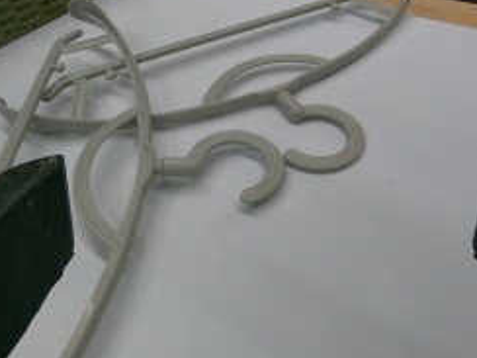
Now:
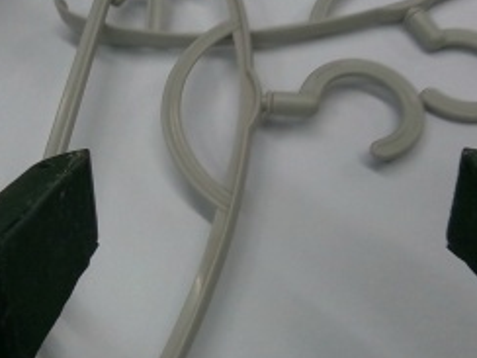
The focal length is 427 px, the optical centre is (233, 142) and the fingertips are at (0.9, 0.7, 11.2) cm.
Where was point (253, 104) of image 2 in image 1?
[147, 168]
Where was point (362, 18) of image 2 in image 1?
[242, 101]
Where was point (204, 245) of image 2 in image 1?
[98, 279]
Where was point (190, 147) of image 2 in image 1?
[95, 205]
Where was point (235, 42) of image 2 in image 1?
[138, 122]
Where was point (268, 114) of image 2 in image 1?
[161, 176]
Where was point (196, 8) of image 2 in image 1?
[114, 101]
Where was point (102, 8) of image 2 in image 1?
[33, 103]
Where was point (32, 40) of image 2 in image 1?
out of view
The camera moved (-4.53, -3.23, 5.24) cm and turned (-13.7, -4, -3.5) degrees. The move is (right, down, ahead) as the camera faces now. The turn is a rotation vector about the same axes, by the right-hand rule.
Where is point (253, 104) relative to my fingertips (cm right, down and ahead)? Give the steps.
Match in image 1: (147, 168)
Lens distortion: small
Corrected for the turn = (147, 168) rotated by (13.7, 4, 3.5) degrees = (178, 61)
Parallax in x = 178 - 253 = -75 px
Pixels from centre = 178 - 233 = -55 px
Depth = (focal length × move right - pixels from centre × move ahead) / parallax = (427 × (-4.53) - (-55) × 5.24) / (-75) = (-1934.31 - (-288.2)) / (-75) = -1646.11 / (-75) = 21.9 cm
Right of the camera = (x - centre x) × depth / focal length = (253 - 233) × 21.9 / 427 = 1.0 cm
Down from the camera = (y - centre y) × depth / focal length = (104 - 142) × 21.9 / 427 = -1.9 cm
Offset = (right, down, depth) - fingertips = (1.0, -1.9, 21.9) - (0.9, 0.7, 11.2) = (0.1, -2.6, 10.7) cm
Would closing now pinch that exact spot? no
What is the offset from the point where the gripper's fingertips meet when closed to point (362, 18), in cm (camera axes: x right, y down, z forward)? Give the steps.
Match in image 1: (242, 101)
Lens distortion: small
Corrected for the turn = (242, 101) rotated by (13.7, 4, 3.5) degrees = (279, -5)
Parallax in x = 279 - 362 = -83 px
Pixels from centre = 279 - 233 = 46 px
Depth = (focal length × move right - pixels from centre × move ahead) / parallax = (427 × (-4.53) - 46 × 5.24) / (-83) = (-1934.31 - 241.04) / (-83) = -2175.35 / (-83) = 26.2 cm
Right of the camera = (x - centre x) × depth / focal length = (362 - 233) × 26.2 / 427 = 7.9 cm
Down from the camera = (y - centre y) × depth / focal length = (18 - 142) × 26.2 / 427 = -7.6 cm
Offset = (right, down, depth) - fingertips = (7.9, -7.6, 26.2) - (0.9, 0.7, 11.2) = (7.0, -8.3, 15.0) cm
Would closing now pinch that exact spot? no
